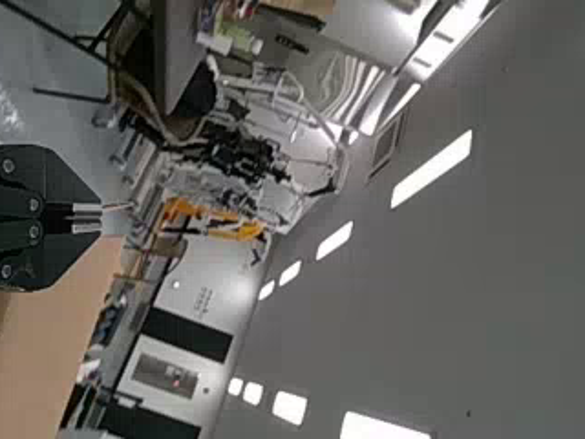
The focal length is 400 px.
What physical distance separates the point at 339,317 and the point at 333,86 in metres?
3.253

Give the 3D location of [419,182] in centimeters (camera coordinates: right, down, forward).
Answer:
(125.8, -37.6, 406.8)

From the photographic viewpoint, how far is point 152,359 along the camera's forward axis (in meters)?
7.898

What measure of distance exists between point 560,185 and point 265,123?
451.1 centimetres

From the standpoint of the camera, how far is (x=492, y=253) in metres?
2.658

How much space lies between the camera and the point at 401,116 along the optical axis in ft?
17.668

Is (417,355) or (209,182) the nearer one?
(417,355)

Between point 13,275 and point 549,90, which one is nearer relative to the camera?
point 13,275

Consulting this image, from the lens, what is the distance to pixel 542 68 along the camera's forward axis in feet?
9.890

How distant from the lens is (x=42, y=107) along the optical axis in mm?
2067

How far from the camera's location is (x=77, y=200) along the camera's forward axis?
0.146m

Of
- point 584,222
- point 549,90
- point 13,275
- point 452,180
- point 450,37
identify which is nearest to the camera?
point 13,275

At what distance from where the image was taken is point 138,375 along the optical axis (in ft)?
25.347

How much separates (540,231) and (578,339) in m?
0.671

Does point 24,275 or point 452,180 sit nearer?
point 24,275

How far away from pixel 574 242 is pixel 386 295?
182.7cm

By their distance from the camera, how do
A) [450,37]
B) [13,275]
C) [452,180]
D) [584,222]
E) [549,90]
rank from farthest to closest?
1. [450,37]
2. [452,180]
3. [549,90]
4. [584,222]
5. [13,275]

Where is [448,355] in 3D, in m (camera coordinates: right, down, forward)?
(1.003, 0.883, 2.642)

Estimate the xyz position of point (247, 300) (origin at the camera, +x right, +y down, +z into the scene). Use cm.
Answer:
(-103.2, 184.2, 891.2)

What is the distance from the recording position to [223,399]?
8171 mm

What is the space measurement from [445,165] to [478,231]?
3.397 ft

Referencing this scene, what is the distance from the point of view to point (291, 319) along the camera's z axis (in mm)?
6293

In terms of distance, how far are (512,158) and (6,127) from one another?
3100 millimetres
